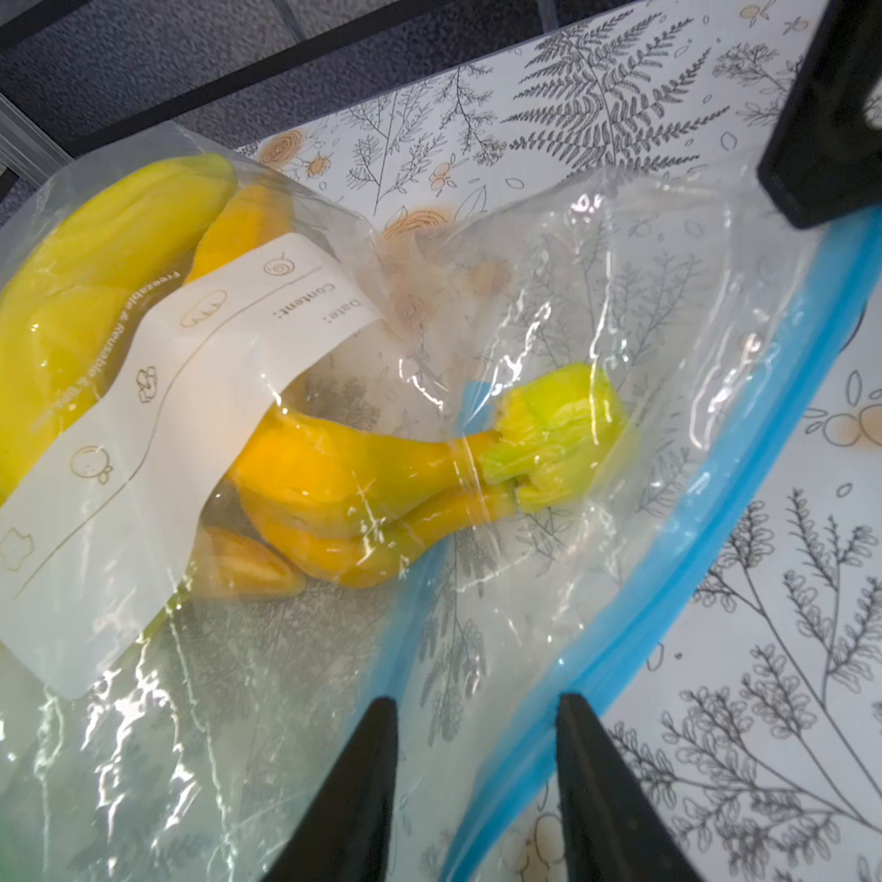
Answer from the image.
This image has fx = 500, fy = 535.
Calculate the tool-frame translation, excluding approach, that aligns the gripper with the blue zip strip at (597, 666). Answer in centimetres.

3.5 centimetres right, then 2.8 centimetres down

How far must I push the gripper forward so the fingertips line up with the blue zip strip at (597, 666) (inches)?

1.3 inches

